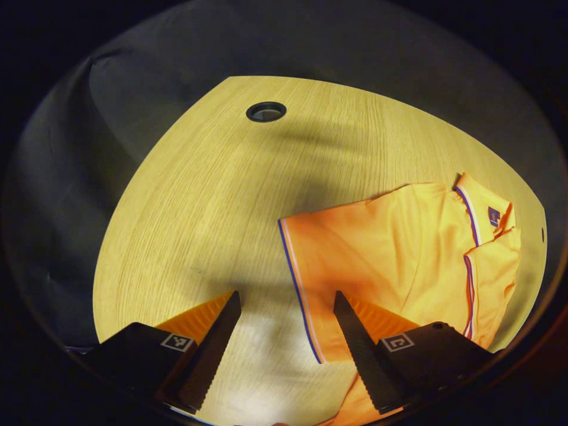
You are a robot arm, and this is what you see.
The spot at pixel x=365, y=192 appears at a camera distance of 179mm.
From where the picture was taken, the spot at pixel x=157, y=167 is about 210mm away.
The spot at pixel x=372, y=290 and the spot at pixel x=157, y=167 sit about 301mm from each other.
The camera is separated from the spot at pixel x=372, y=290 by 142mm.
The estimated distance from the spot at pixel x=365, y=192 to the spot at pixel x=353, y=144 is 75mm.
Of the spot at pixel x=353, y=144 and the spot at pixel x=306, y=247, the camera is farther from the spot at pixel x=353, y=144.
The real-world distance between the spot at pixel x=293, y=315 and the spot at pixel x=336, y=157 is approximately 187mm.
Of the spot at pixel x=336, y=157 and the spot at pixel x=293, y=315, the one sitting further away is the spot at pixel x=336, y=157.
